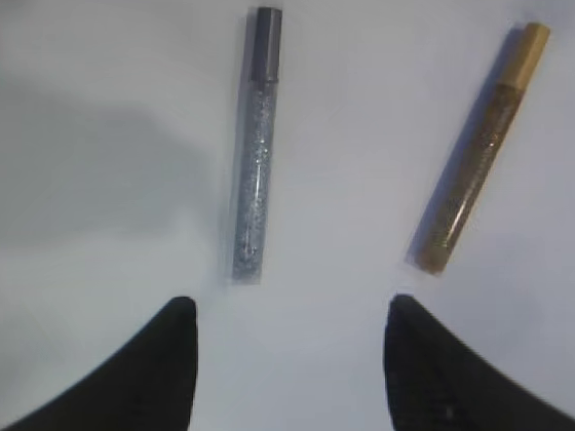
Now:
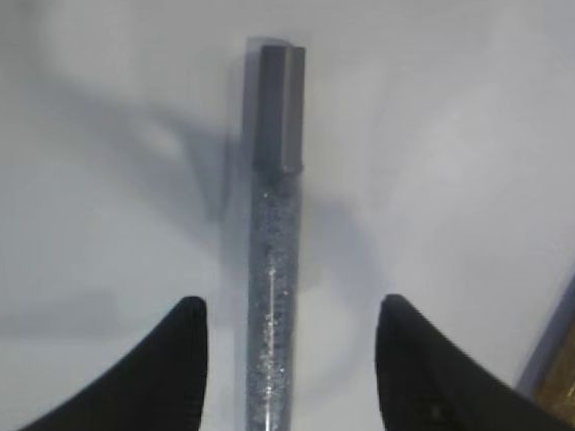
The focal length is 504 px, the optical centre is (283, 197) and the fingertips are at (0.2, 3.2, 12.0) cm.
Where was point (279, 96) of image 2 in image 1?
[267, 35]
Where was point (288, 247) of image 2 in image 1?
[267, 124]
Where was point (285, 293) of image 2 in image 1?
[266, 150]
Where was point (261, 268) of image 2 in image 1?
[251, 136]
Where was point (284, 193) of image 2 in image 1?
[267, 93]
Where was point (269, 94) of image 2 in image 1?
[261, 34]
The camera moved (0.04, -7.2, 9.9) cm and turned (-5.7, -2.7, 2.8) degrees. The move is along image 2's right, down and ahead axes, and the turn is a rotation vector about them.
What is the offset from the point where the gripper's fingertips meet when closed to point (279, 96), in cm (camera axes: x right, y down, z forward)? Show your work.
In image 1: (267, 35)
Lens distortion: small
Without the rotation = (267, 35) rotated by (5.7, 2.7, -2.8) degrees = (281, -22)
Parallax in y = -22 - 96 = -118 px
Pixels from centre = -22 - 197 = -219 px
Depth = (focal length · move down - pixels from centre · move ahead) / parallax = (504 · (-7.2) - (-219) · 9.9) / (-118) = (-3628.8 - (-2168.1)) / (-118) = -1460.7 / (-118) = 12.4 cm
Right of the camera = (x - centre x) · depth / focal length = (279 - 283) · 12.4 / 504 = -0.1 cm
Down from the camera = (y - centre y) · depth / focal length = (96 - 197) · 12.4 / 504 = -2.5 cm
From the fingertips = (right, down, depth) - fingertips = (-0.1, -2.5, 12.4) - (0.2, 3.2, 12.0) = (-0.3, -5.7, 0.4) cm
Is that point where the fingertips would close? no
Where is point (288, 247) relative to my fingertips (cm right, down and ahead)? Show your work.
In image 1: (267, 124)
Lens distortion: small
Without the rotation = (267, 124) rotated by (5.7, 2.7, -2.8) degrees = (286, 72)
Parallax in y = 72 - 247 = -175 px
Pixels from centre = 72 - 197 = -125 px
Depth = (focal length · move down - pixels from centre · move ahead) / parallax = (504 · (-7.2) - (-125) · 9.9) / (-175) = (-3628.8 - (-1237.5)) / (-175) = -2391.3 / (-175) = 13.7 cm
Right of the camera = (x - centre x) · depth / focal length = (288 - 283) · 13.7 / 504 = 0.1 cm
Down from the camera = (y - centre y) · depth / focal length = (247 - 197) · 13.7 / 504 = 1.4 cm
From the fingertips = (right, down, depth) - fingertips = (0.1, 1.4, 13.7) - (0.2, 3.2, 12.0) = (-0.1, -1.8, 1.7) cm
Is that point where the fingertips would close? no
